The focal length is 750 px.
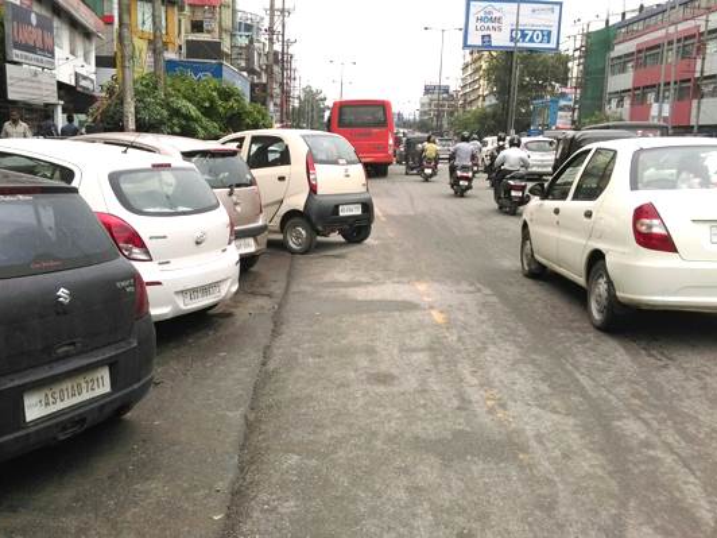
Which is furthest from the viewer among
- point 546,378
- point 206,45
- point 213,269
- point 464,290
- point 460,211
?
point 206,45

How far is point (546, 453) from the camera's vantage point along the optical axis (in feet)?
13.5

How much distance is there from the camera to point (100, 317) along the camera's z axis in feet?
12.7

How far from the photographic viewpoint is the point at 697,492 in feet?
12.0

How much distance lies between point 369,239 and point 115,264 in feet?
28.2

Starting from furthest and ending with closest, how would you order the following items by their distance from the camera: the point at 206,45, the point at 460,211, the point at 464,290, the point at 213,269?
1. the point at 206,45
2. the point at 460,211
3. the point at 464,290
4. the point at 213,269

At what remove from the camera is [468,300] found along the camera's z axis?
313 inches

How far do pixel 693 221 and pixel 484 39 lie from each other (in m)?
38.7

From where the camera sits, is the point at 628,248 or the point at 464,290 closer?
the point at 628,248

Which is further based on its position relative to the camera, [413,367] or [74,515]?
[413,367]

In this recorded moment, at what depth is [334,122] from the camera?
27.7m

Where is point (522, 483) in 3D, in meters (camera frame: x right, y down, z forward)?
(0.82, 1.08, 3.76)

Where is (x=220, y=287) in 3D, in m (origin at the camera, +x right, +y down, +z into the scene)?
(-1.23, 0.17, 6.64)

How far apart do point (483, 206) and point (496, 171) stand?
969mm

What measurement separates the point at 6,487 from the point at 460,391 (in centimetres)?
282

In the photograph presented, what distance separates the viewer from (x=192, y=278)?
245 inches

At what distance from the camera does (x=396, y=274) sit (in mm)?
9443

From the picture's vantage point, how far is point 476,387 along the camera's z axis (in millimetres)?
5158

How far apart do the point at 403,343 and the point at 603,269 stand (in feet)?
6.14

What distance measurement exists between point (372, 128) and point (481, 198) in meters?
8.14

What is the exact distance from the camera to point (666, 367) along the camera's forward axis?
18.4ft

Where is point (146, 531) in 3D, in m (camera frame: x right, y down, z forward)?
(-0.93, 1.15, 3.27)
